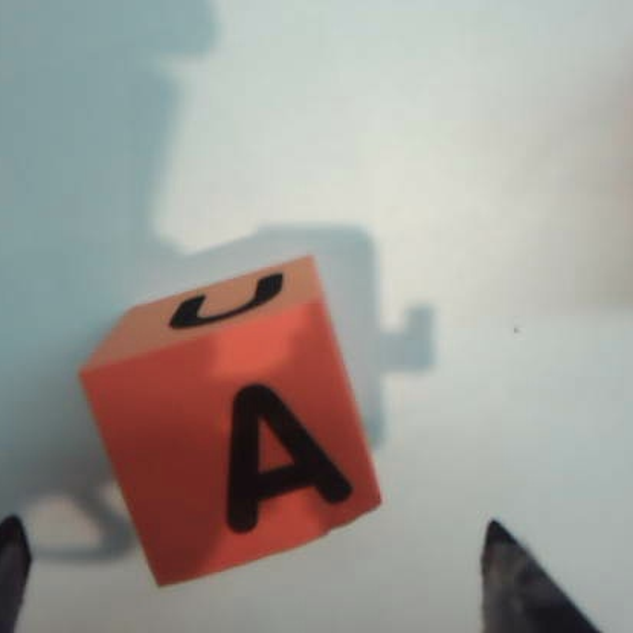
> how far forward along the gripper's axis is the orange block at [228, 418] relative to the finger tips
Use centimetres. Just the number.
4.6
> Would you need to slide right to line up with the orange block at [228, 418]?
No.
